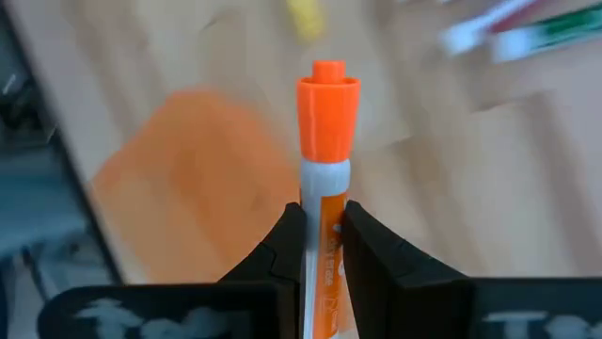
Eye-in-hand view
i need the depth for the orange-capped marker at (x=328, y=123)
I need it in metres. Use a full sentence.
From where the picture was taken, the orange-capped marker at (x=328, y=123) is about 0.082 metres away.
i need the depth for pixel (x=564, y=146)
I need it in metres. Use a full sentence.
From where the picture was taken, pixel (x=564, y=146) is about 0.198 metres away.
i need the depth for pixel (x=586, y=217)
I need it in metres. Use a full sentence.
From where the picture was taken, pixel (x=586, y=217) is about 0.200 metres away.
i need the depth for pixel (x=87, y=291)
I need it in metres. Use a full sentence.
From where the picture was taken, pixel (x=87, y=291) is about 0.034 metres away.
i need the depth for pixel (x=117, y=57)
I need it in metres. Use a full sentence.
From where the picture was taken, pixel (x=117, y=57) is about 0.289 metres away.
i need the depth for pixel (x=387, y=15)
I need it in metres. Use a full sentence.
From where the picture was taken, pixel (x=387, y=15) is about 0.217 metres away.
